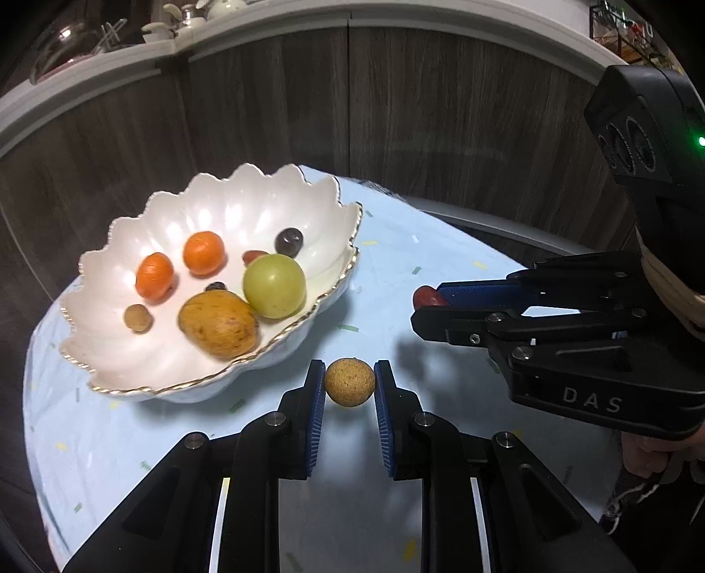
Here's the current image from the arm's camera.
Between pixel [207, 132] and pixel [221, 275], which is further from where the shot was taken? Tell me briefly. Pixel [207, 132] is deeper.
how far between pixel [188, 180] and pixel [207, 132]
I need it in cm. Tell me briefly. Around 12.9 cm.
What is the direct line distance between pixel [123, 359] and pixel [140, 319] in cm? Tell me briefly. That's roughly 4.0 cm.
Give me the range from the camera to pixel [188, 180]. I need it in cm. Tell me briefly. 51.2 cm from the camera.
is pixel [140, 319] more distant from the lens than pixel [123, 359]
Return a boolean. True
Of pixel [221, 298] and pixel [373, 131], which sits deeper in the scene? Tell me briefly. Pixel [373, 131] is farther.
